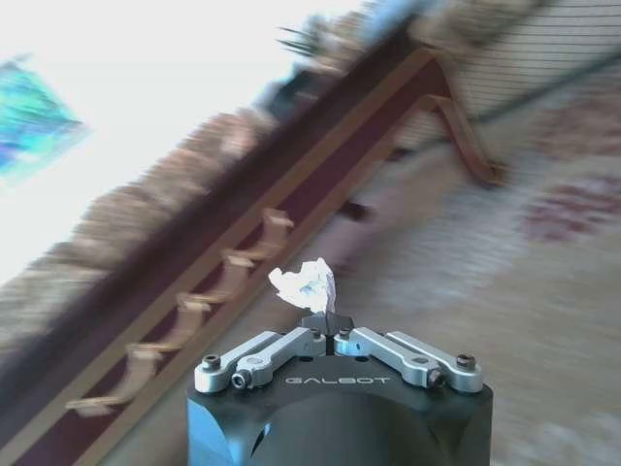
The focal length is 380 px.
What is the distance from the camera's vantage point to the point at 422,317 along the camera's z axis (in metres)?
0.808

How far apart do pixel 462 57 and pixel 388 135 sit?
71.0 centimetres

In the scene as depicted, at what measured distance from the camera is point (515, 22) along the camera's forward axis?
113.8cm

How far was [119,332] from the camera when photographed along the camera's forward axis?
0.588 metres

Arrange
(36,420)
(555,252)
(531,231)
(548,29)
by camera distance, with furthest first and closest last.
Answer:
(548,29), (531,231), (555,252), (36,420)

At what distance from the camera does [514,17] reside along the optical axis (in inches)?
44.04

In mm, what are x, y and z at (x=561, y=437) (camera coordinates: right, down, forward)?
(303, 239, 447)

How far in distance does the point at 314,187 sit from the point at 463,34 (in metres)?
0.903

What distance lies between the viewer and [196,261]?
64.4cm

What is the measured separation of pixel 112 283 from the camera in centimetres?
57.5

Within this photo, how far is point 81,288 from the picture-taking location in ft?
1.777

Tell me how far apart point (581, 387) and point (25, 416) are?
74.9 centimetres

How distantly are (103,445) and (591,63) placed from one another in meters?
1.523

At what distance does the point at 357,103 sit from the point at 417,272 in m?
0.445

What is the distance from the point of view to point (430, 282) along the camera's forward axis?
2.911ft

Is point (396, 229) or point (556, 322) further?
point (396, 229)

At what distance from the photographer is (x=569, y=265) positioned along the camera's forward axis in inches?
25.30

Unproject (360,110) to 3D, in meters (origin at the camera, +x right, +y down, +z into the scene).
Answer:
(0.115, -0.266, 0.798)

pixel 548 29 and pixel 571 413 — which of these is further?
pixel 548 29

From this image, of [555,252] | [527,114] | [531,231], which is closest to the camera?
[555,252]

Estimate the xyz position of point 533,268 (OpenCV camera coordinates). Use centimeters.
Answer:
(41.9, 5.9, 69.5)

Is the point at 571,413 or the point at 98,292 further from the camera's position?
the point at 98,292

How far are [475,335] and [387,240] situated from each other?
61.6 centimetres
